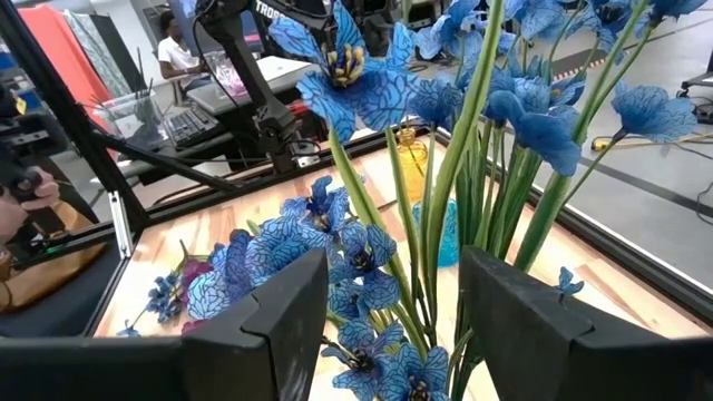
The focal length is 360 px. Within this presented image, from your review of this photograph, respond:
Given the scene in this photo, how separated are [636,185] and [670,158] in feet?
1.244

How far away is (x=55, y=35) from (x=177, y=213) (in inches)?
156.18

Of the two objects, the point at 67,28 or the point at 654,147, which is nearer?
the point at 654,147

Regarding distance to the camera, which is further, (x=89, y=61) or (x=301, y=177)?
(x=89, y=61)

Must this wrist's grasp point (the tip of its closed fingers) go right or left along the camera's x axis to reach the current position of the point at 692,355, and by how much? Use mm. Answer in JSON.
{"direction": "right", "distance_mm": 28}

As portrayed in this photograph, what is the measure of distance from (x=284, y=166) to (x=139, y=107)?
2.187 feet

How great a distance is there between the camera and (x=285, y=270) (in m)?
0.085

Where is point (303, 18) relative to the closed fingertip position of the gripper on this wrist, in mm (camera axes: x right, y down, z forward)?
(-120, -366, 564)

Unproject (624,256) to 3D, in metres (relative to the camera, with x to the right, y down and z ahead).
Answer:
(0.330, 0.068, 0.447)

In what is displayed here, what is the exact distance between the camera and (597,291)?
0.426m

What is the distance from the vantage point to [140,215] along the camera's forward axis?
0.837 m

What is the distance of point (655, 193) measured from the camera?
74.97 inches

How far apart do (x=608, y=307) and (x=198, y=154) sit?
3.529ft

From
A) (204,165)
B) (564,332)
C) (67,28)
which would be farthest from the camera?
(67,28)

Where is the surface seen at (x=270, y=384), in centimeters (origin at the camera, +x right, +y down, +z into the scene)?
(-1.6, 3.2, 6.3)

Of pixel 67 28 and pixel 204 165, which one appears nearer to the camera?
pixel 204 165

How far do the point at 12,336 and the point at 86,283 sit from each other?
0.233m

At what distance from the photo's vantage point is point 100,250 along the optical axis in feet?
4.761

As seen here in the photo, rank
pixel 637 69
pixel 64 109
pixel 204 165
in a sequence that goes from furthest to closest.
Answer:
pixel 637 69
pixel 204 165
pixel 64 109

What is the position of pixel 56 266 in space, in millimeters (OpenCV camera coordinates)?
(-1135, 237, 1320)

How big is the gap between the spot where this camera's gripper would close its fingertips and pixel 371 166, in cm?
74.9

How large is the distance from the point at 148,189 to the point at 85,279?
0.567 m

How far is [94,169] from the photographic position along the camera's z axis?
29.45 inches

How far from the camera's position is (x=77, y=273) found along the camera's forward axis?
4.436ft

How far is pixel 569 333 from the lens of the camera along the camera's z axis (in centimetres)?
6.1

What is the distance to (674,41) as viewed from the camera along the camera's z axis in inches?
137.42

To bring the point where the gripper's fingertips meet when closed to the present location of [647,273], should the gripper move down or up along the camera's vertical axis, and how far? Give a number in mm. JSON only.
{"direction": "down", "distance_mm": 65}
